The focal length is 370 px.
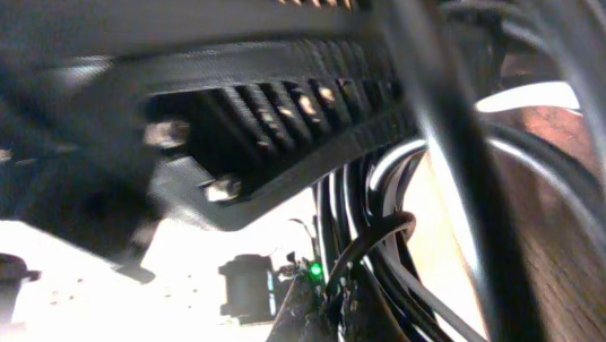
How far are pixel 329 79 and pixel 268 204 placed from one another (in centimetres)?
4.1

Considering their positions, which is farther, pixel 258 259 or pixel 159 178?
pixel 258 259

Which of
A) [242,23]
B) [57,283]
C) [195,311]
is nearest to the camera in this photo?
[242,23]

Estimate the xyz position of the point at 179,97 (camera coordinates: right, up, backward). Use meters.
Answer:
(-0.024, 0.014, -0.071)

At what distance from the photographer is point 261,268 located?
494mm

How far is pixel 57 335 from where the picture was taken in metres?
0.377

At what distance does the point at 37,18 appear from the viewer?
0.203 feet

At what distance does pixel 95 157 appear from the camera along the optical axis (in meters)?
0.074

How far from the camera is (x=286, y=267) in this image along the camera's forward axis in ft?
1.660

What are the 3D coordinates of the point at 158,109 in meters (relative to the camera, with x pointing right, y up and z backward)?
(-0.027, 0.012, -0.070)

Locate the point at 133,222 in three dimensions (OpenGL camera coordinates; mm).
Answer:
(-44, -13, -98)

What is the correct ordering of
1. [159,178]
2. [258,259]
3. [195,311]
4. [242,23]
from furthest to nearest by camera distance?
[258,259] > [195,311] > [159,178] > [242,23]

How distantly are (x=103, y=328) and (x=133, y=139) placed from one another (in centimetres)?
41.1

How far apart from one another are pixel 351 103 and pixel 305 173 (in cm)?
2.2

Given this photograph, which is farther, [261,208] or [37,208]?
[261,208]

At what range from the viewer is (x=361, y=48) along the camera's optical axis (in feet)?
0.198

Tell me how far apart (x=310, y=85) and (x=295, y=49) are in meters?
0.011

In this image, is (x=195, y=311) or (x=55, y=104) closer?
(x=55, y=104)

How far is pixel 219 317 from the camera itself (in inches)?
17.79

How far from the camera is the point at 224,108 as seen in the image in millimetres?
78

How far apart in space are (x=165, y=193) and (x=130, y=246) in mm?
23

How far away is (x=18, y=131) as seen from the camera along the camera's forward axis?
0.223 feet

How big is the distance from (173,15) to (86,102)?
2.1 cm
